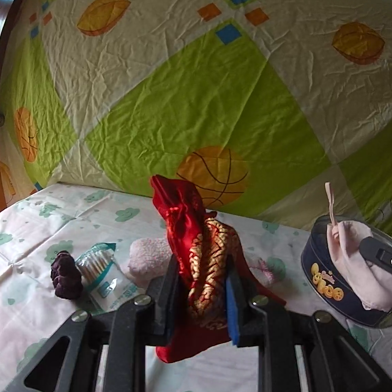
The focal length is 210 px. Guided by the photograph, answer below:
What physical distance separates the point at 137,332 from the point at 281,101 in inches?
15.39

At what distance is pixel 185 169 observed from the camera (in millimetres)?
417

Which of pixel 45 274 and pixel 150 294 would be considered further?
pixel 45 274

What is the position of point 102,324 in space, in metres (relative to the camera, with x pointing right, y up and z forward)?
(-0.039, -0.052, 0.067)

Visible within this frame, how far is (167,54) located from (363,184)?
20.11 inches

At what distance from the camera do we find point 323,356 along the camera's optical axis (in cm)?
4.2

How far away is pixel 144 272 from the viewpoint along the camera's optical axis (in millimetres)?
235

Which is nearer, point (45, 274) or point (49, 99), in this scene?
point (45, 274)

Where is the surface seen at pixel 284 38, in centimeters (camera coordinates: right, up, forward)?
(16.0, 29.9, 28.2)

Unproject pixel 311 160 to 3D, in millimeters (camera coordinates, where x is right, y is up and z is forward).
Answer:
(229, 74, 365)

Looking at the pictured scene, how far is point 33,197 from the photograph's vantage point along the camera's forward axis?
1.360ft

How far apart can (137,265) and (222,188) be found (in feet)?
0.816

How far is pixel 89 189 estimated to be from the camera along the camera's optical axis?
19.63 inches

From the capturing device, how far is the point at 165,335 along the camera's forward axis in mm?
65

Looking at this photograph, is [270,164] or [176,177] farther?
[176,177]

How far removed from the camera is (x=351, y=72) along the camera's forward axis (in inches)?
10.78

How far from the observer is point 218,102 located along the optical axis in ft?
1.157

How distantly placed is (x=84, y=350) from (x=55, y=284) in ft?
0.682

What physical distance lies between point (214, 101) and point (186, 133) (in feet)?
0.263

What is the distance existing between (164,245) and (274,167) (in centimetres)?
25.6

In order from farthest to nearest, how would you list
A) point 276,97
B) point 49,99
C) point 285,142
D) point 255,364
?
point 49,99 → point 285,142 → point 276,97 → point 255,364

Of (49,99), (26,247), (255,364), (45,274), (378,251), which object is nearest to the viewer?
(378,251)

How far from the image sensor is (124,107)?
1.260ft
